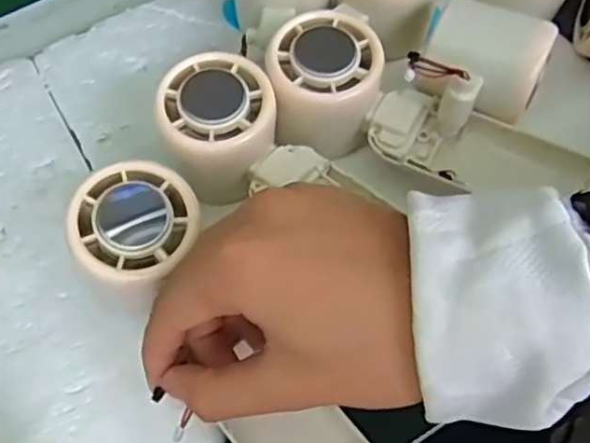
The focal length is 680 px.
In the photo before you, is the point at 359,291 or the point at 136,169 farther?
the point at 136,169

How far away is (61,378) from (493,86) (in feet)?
0.79

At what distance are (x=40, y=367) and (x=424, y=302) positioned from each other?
0.18m

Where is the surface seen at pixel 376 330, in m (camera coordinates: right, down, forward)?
(0.025, 0.034, 0.215)

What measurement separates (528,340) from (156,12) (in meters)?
0.29

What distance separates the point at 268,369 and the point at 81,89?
0.22 metres

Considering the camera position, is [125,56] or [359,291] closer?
[359,291]

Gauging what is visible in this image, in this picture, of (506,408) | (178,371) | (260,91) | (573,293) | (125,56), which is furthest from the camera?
(125,56)

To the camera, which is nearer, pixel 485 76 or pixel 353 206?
pixel 353 206

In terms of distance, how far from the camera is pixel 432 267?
0.697 ft

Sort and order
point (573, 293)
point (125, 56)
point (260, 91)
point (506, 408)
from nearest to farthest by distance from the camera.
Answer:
point (573, 293)
point (506, 408)
point (260, 91)
point (125, 56)

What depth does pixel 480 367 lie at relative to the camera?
21.3cm

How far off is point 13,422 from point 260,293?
0.15 meters

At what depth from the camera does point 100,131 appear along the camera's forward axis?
0.36 meters

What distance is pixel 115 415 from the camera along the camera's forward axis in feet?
0.96

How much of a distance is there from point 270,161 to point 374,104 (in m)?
0.06

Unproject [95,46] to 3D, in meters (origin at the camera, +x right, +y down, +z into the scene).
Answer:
(-0.116, -0.102, 0.386)

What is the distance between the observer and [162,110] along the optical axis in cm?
30.0

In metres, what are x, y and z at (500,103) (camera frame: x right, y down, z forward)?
(0.098, -0.057, 0.328)

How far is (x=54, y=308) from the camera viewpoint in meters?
0.32

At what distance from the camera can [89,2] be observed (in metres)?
0.42

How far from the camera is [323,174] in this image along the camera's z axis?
0.32m

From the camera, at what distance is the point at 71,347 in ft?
1.00
